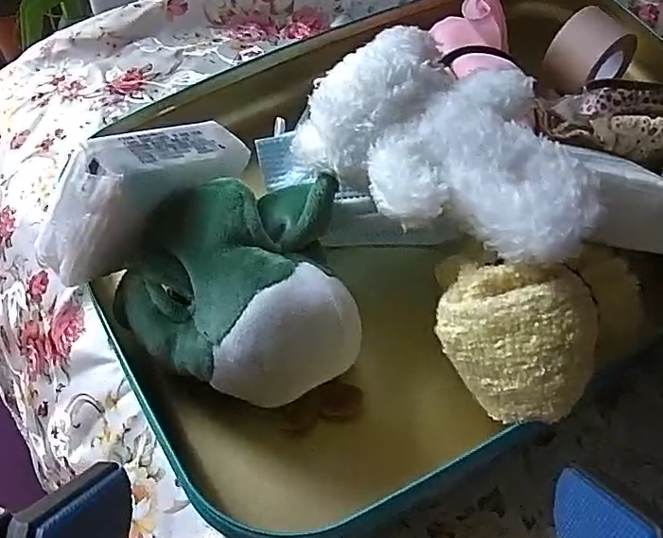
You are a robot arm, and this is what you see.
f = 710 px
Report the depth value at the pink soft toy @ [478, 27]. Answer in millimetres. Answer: 307 millimeters
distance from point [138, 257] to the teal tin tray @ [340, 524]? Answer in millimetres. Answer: 112 millimeters
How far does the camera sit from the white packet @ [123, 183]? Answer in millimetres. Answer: 218 millimeters
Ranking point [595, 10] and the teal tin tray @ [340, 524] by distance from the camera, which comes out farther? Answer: point [595, 10]
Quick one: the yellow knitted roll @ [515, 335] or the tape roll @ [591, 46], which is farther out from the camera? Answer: the tape roll
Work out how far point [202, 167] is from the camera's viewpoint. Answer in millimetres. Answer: 249 millimeters
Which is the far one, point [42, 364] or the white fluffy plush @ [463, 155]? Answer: point [42, 364]
